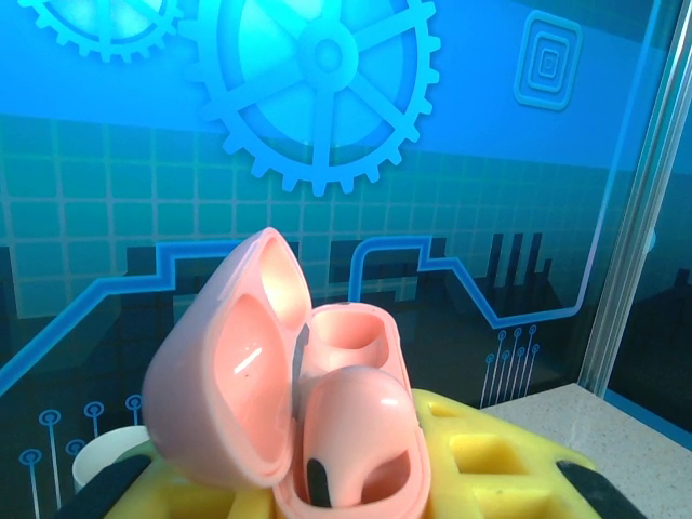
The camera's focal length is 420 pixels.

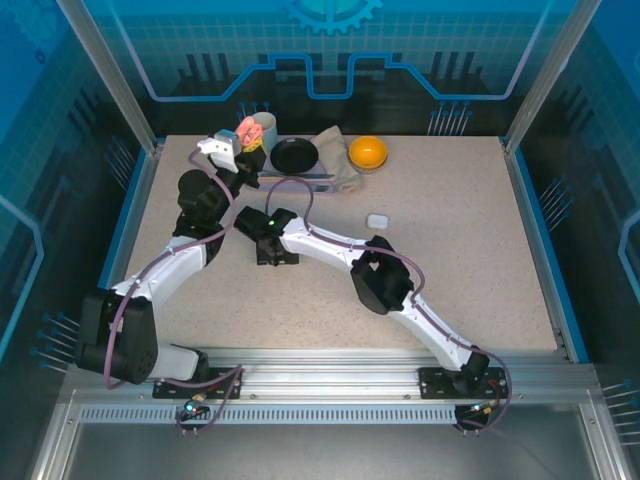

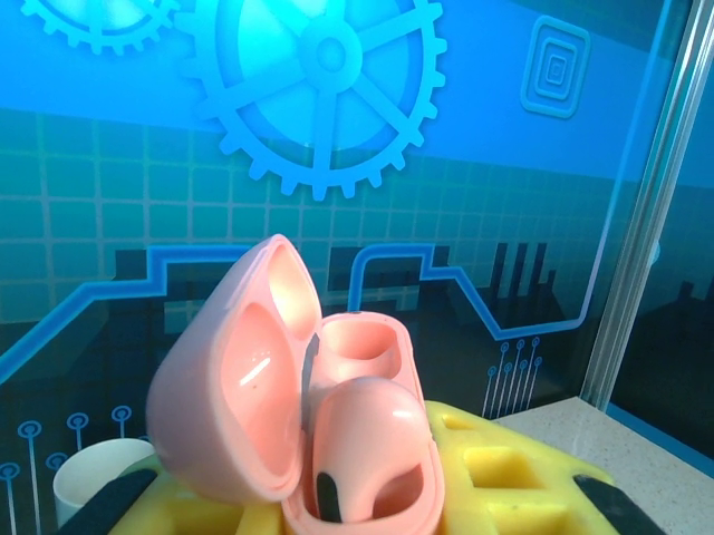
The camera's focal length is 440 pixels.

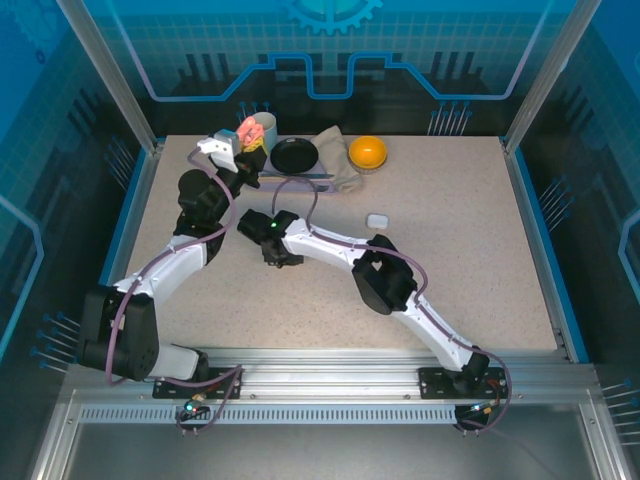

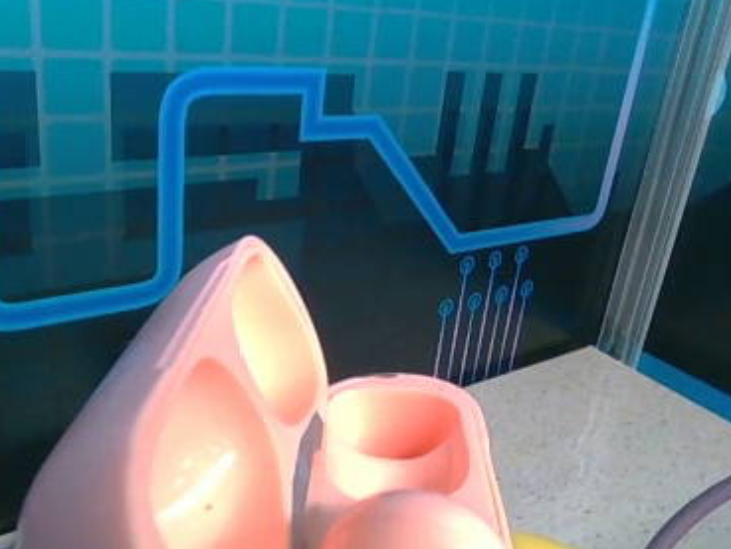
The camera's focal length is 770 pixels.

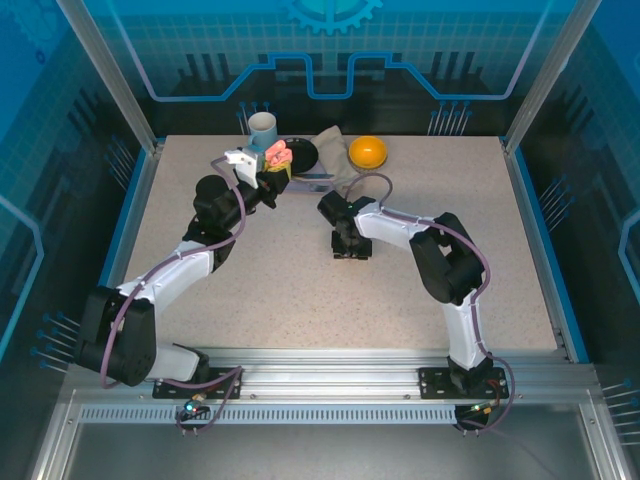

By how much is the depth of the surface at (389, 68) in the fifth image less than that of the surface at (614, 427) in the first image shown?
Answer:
115 mm
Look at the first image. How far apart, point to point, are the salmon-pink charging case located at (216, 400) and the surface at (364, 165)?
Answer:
458 mm
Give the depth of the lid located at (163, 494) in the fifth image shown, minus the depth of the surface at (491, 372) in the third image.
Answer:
-636 mm
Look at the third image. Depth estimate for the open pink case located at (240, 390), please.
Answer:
60 mm
